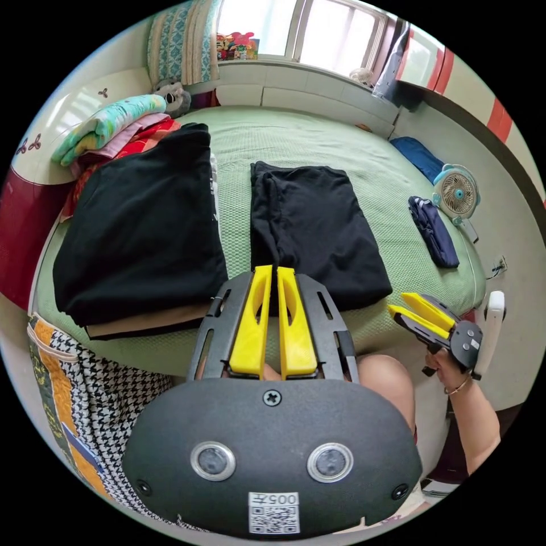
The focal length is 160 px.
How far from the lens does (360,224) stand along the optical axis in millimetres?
423

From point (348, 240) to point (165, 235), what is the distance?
1.362 ft

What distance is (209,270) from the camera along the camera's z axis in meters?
0.259

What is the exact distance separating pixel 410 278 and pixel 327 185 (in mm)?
412

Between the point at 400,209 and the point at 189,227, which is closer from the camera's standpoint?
the point at 189,227

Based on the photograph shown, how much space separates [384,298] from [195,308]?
0.434 m

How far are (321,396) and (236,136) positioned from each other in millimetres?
980

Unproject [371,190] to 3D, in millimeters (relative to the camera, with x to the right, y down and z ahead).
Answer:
(390, -350, 536)

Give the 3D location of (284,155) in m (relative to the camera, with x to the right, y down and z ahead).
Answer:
(0.034, -0.493, 0.547)

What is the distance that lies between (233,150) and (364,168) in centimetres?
61.9

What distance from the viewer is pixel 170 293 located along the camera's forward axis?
8.46 inches

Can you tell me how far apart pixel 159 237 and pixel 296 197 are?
1.242 feet

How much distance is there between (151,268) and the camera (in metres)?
0.210

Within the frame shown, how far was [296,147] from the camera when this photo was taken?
0.603 metres

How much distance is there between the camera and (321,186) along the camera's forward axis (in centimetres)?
48.8

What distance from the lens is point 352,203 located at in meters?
0.468

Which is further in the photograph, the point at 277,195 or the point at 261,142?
the point at 261,142

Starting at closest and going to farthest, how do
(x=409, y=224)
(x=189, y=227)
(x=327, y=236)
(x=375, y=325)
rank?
1. (x=189, y=227)
2. (x=375, y=325)
3. (x=327, y=236)
4. (x=409, y=224)

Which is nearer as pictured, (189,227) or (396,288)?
(189,227)

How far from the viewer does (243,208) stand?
39.9cm

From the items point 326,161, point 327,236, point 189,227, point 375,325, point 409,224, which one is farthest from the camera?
point 326,161

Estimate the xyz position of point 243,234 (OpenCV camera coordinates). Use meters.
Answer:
(-0.079, -0.101, 0.374)

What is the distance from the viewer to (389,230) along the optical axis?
1.510 ft
